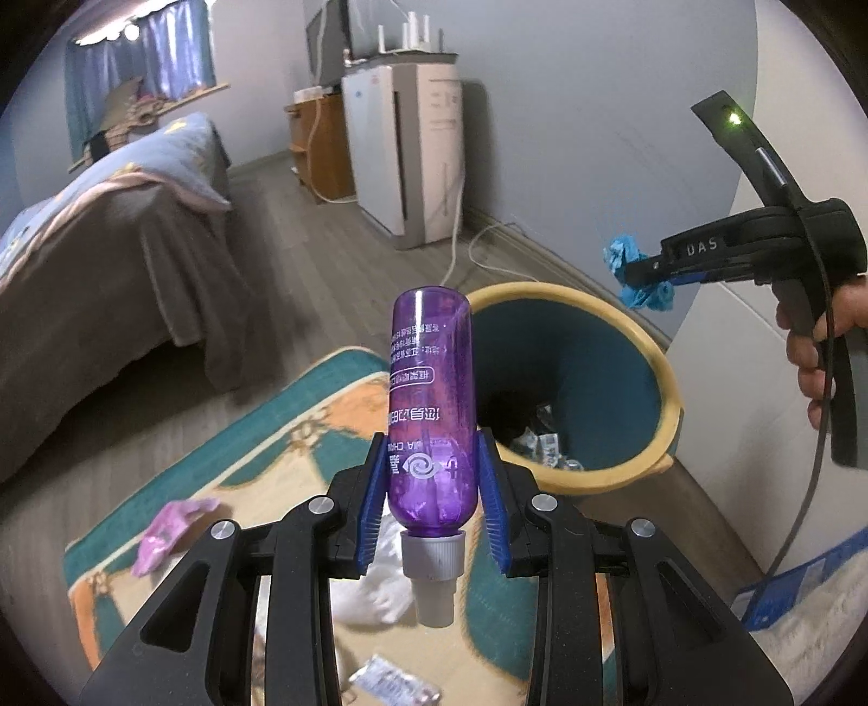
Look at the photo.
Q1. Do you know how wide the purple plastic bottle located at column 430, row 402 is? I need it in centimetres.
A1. roughly 2.8cm

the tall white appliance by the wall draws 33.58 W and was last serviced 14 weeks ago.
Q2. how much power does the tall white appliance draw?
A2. it draws 33.58 W.

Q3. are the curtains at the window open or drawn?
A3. mostly drawn

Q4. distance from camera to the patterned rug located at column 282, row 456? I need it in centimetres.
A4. Looks like 26.7cm.

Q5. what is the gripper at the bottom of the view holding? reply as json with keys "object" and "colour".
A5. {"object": "bottle", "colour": "purple"}

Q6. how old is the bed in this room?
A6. can't tell from the photo

